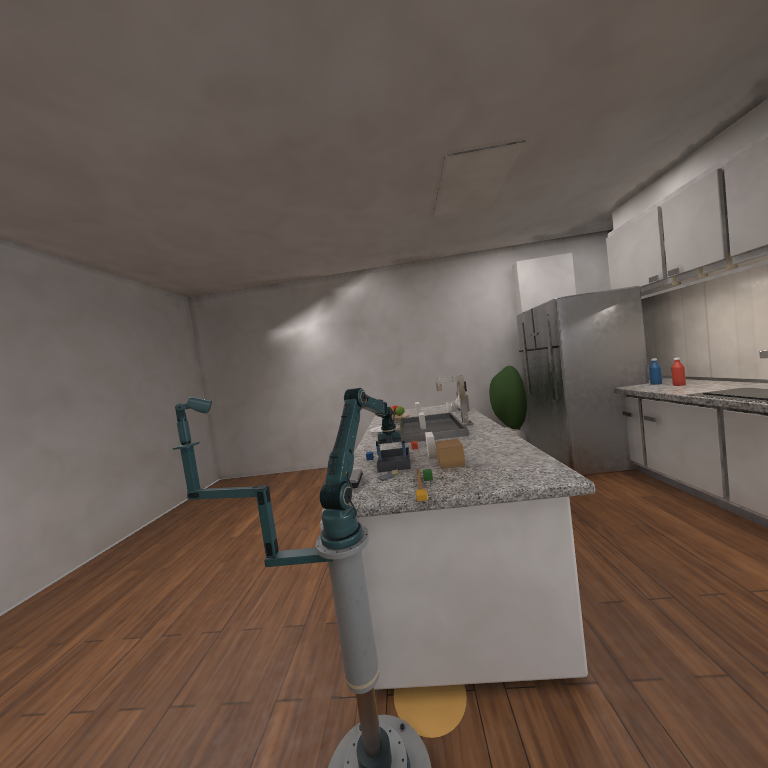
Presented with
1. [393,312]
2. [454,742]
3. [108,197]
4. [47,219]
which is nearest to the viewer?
[454,742]

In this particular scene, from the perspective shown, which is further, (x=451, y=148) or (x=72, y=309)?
(x=72, y=309)

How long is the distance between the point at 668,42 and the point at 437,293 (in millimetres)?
3037

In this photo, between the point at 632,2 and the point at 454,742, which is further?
the point at 632,2

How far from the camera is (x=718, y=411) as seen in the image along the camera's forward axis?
222.7 centimetres

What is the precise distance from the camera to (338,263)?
4.191 meters

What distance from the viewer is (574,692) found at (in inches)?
49.12

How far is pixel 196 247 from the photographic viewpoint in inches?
125.21

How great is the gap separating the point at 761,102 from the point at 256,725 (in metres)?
4.913

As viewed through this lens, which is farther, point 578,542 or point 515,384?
point 515,384

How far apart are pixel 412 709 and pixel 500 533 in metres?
0.846

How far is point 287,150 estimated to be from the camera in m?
2.015

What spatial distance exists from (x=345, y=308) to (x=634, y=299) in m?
3.563

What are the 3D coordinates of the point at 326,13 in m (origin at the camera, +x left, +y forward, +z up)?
(0.248, 1.284, 1.598)

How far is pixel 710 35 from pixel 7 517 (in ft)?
18.573

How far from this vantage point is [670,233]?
2758 mm

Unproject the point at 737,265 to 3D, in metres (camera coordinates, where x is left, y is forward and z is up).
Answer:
(-2.749, 2.314, 0.921)

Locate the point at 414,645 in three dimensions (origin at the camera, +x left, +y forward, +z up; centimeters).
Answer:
(-13.2, 129.1, -113.4)

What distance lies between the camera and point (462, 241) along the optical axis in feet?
13.143

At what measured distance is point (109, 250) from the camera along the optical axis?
9.840ft

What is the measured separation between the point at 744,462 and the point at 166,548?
190.26 inches

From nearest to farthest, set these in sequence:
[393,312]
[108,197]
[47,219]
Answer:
[108,197], [47,219], [393,312]

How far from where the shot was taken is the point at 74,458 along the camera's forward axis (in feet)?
9.487
